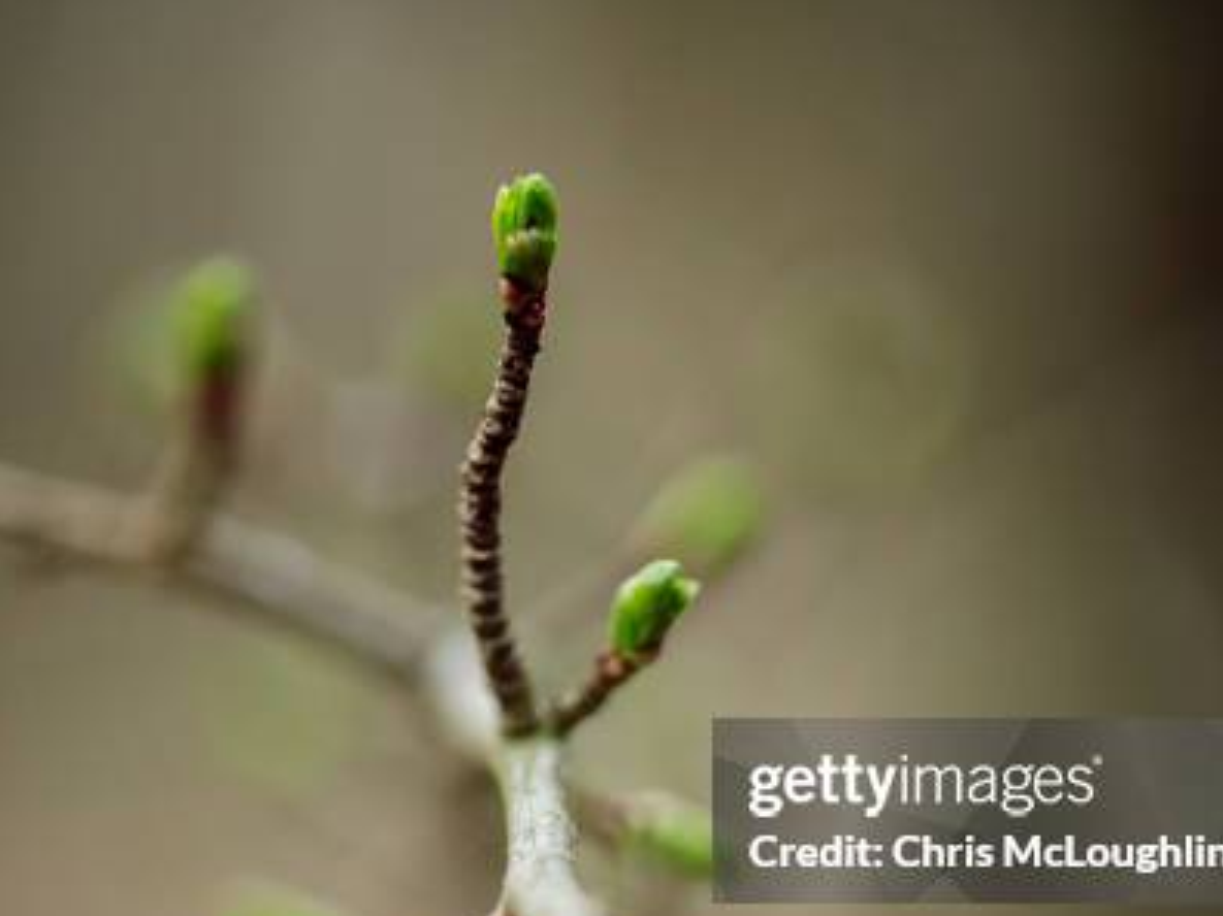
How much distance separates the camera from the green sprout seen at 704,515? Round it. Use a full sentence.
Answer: From the viewpoint of this photo, the green sprout seen at 704,515 is 6 inches away.
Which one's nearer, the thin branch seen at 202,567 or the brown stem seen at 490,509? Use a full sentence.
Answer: In this photo, of the thin branch seen at 202,567 and the brown stem seen at 490,509, the one closer to the camera is the brown stem.
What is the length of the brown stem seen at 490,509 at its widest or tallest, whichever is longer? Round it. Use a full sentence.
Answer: From one end to the other, the brown stem seen at 490,509 is roughly 1 inch.
